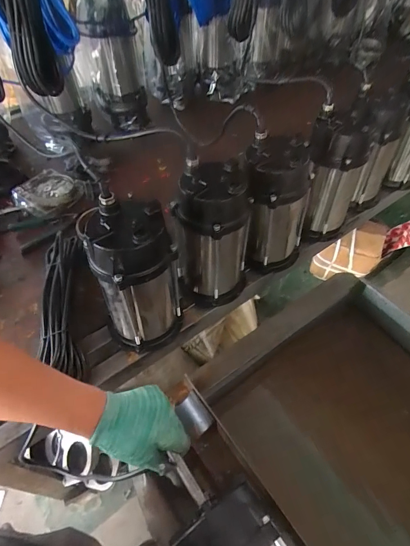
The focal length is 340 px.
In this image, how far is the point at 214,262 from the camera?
59.2cm

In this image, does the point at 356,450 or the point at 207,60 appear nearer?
the point at 356,450

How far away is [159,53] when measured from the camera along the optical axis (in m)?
0.785

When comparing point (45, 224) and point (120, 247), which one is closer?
point (120, 247)

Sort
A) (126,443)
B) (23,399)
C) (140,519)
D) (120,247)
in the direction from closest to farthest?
(23,399)
(126,443)
(120,247)
(140,519)

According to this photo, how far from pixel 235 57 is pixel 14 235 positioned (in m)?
0.935

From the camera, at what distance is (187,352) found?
4.641 ft

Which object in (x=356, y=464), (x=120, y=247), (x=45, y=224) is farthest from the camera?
(x=45, y=224)

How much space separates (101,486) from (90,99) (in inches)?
50.53

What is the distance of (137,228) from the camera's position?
466 mm

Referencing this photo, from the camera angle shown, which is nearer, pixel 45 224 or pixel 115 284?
pixel 115 284

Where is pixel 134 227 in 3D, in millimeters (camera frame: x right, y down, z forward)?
(-98, -63, 466)

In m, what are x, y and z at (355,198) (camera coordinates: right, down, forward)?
(0.379, -0.189, 0.849)

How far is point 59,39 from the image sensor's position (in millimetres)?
860

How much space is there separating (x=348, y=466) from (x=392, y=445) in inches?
4.09

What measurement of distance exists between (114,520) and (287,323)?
1.012 metres

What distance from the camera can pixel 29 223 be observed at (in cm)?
85.4

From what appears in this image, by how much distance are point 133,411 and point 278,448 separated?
471 mm

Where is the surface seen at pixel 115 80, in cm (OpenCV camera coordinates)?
(-27.8, -59.8, 104.2)

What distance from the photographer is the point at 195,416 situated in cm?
53.7

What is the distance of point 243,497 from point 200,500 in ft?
0.165

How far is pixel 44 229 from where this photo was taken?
83.8cm

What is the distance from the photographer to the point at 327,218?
749 millimetres
